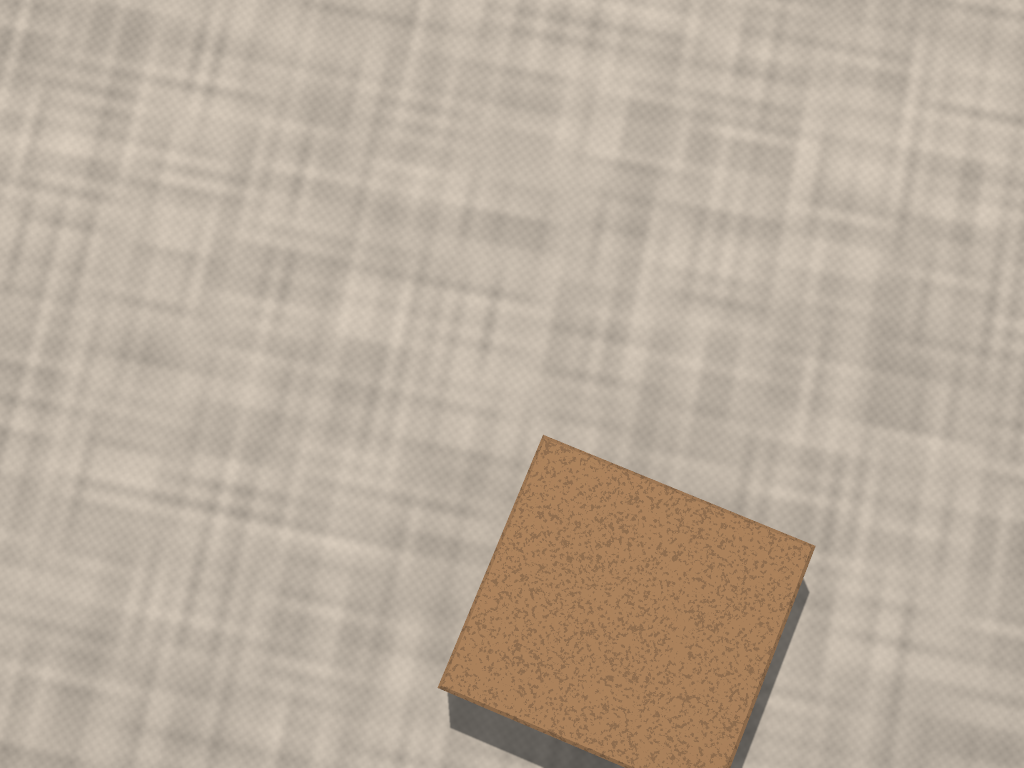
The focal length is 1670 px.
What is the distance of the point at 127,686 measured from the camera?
38.2 cm

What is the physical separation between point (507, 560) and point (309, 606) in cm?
5.7

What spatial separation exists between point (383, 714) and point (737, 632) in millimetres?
86

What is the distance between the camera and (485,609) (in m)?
0.350

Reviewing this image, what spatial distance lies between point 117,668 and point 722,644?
5.48 inches

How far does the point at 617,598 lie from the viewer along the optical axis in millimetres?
350

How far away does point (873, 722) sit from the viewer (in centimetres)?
37.6

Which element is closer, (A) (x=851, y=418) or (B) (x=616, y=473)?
(B) (x=616, y=473)

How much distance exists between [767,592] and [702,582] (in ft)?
0.045

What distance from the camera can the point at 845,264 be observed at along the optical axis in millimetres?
395

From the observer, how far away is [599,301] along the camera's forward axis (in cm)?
39.5

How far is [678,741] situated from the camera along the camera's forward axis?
34.5 cm

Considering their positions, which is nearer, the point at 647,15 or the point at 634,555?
the point at 634,555

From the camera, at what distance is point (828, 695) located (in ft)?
1.238

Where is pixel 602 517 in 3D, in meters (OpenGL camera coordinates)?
(0.019, -0.028, -0.353)

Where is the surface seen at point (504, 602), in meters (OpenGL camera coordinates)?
(-0.002, -0.046, -0.351)

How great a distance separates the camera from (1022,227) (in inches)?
15.56

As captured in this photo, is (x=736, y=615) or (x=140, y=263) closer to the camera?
(x=736, y=615)

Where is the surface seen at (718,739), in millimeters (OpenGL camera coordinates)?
(43, -73, -345)

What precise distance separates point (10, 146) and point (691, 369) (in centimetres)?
17.3
